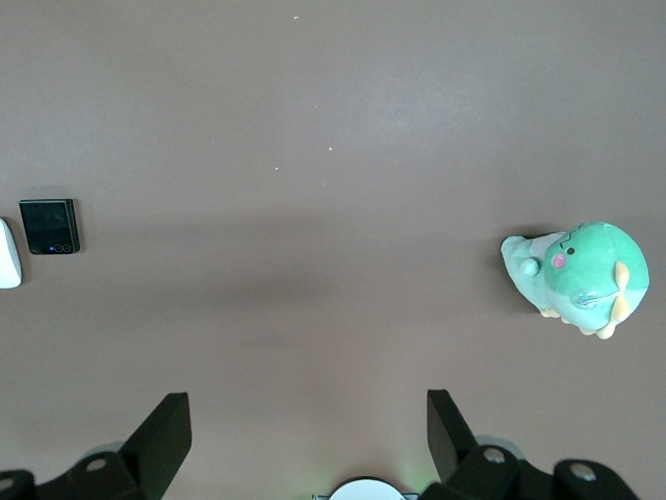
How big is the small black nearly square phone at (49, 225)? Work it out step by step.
Real size ~ 8.4 cm
Opposite edges: (45, 199), (54, 253)
Apparent size = sqrt((54 - 45)**2 + (253 - 199)**2) = 55 px
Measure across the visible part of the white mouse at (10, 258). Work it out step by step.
Real size ~ 8.8 cm
Opposite edges: (10, 232), (10, 288)
Apparent size = 288 - 232 = 56 px
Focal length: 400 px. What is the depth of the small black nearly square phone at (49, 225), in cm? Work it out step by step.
Distance from the camera = focal length * real size / apparent size = 400 * 8.4 / 55 = 61.1 cm
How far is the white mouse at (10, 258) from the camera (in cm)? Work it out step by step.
Distance from the camera = focal length * real size / apparent size = 400 * 8.8 / 56 = 62.9 cm
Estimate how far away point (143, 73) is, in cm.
56.0
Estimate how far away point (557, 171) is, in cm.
57.5
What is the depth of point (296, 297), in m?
0.64
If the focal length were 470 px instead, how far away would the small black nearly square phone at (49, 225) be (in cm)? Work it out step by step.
Distance from the camera = focal length * real size / apparent size = 470 * 8.4 / 55 = 71.8 cm
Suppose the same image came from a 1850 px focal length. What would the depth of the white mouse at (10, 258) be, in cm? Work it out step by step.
Distance from the camera = focal length * real size / apparent size = 1850 * 8.8 / 56 = 290.7 cm
